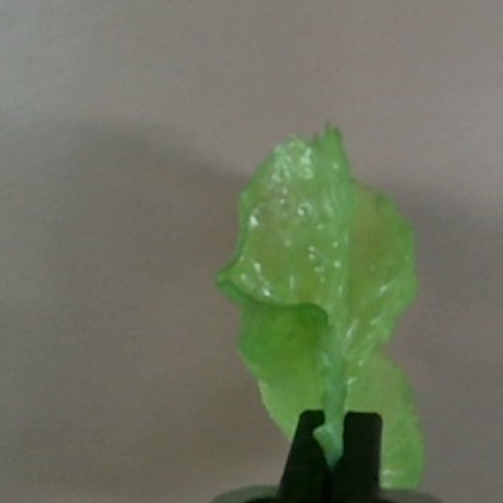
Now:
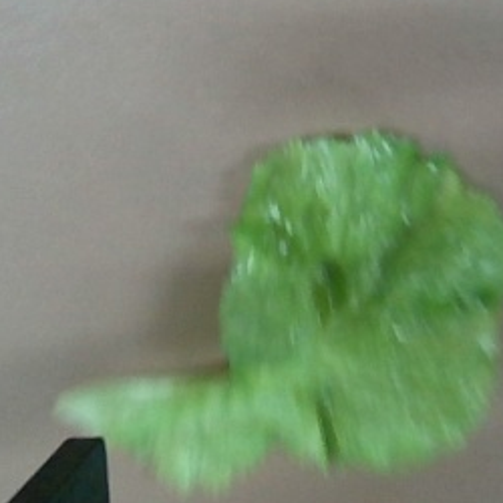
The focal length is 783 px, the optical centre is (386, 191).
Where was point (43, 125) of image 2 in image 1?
out of view
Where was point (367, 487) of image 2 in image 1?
out of view
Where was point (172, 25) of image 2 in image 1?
out of view
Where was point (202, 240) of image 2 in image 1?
out of view
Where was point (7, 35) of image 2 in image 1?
out of view
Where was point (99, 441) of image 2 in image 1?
on the gripper
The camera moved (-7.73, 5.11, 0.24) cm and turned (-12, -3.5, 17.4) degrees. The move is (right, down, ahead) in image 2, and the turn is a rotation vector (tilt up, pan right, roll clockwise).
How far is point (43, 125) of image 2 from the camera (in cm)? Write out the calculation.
Match in image 1: out of view, so can't triangulate
Depth ≈ 25.2 cm
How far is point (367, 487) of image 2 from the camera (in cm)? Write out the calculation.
Match in image 1: out of view, so can't triangulate
Depth ≈ 30.7 cm
